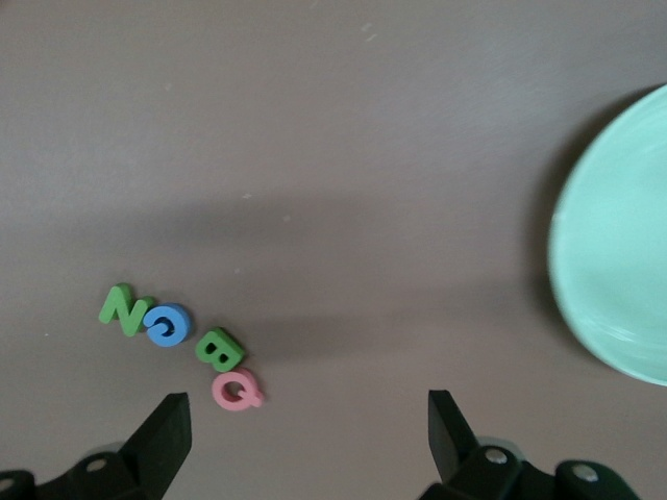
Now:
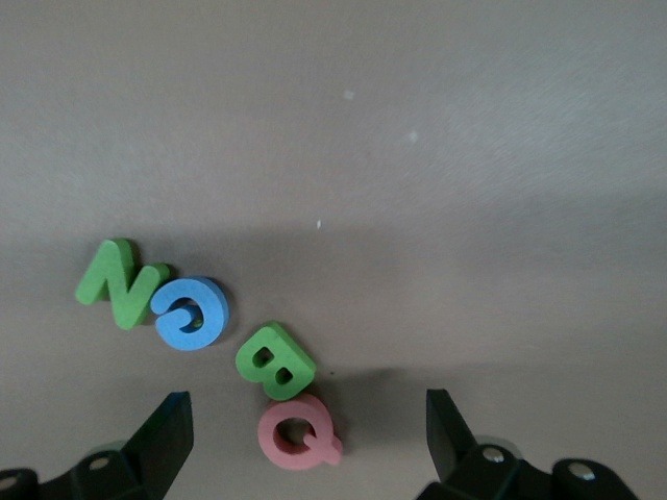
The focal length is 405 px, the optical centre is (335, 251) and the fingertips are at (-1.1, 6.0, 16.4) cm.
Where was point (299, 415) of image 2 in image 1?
[235, 380]
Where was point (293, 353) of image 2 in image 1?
[228, 346]
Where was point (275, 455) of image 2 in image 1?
[223, 403]
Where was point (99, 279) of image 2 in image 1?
[112, 308]
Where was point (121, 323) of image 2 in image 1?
[127, 333]
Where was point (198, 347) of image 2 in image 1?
[172, 344]
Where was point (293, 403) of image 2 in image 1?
[230, 373]
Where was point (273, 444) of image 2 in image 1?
[221, 397]
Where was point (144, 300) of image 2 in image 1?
[139, 319]
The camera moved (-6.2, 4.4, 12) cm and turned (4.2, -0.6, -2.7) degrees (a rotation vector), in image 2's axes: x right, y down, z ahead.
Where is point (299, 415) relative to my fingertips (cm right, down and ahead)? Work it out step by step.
In image 1: (235, 380)
Lens distortion: small
With the camera's turn undone = (235, 380) rotated by (-4.2, 0.6, 2.7) degrees = (230, 408)
Parallax in x = 230 − 299 = -69 px
Pixels from centre = 230 − 335 = -105 px
Depth = (focal length × move right − pixels from centre × move ahead) ÷ parallax = (405 × (-6.2) − (-105) × 12) ÷ (-69) = (-2511 − (-1260)) ÷ (-69) = -1251 ÷ (-69) = 18.1 cm
Right of the camera = (x − centre x) × depth ÷ focal length = (299 − 335) × 18.1 ÷ 405 = -1.6 cm
Down from the camera = (y − centre y) × depth ÷ focal length = (415 − 251) × 18.1 ÷ 405 = 7.3 cm
Offset = (right, down, depth) − fingertips = (-1.6, 7.3, 18.1) − (-1.1, 6.0, 16.4) = (-0.5, 1.3, 1.7) cm
Is that point where the fingertips would close? no
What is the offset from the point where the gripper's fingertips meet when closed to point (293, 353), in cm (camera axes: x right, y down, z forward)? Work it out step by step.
In image 1: (228, 346)
Lens distortion: small
With the camera's turn undone = (228, 346) rotated by (-4.2, 0.6, 2.7) degrees = (225, 372)
Parallax in x = 225 − 293 = -68 px
Pixels from centre = 225 − 335 = -110 px
Depth = (focal length × move right − pixels from centre × move ahead) ÷ parallax = (405 × (-6.2) − (-110) × 12) ÷ (-68) = (-2511 − (-1320)) ÷ (-68) = -1191 ÷ (-68) = 17.5 cm
Right of the camera = (x − centre x) × depth ÷ focal length = (293 − 335) × 17.5 ÷ 405 = -1.8 cm
Down from the camera = (y − centre y) × depth ÷ focal length = (353 − 251) × 17.5 ÷ 405 = 4.4 cm
Offset = (right, down, depth) − fingertips = (-1.8, 4.4, 17.5) − (-1.1, 6.0, 16.4) = (-0.7, -1.6, 1.1) cm
Is that point where the fingertips would close? maybe
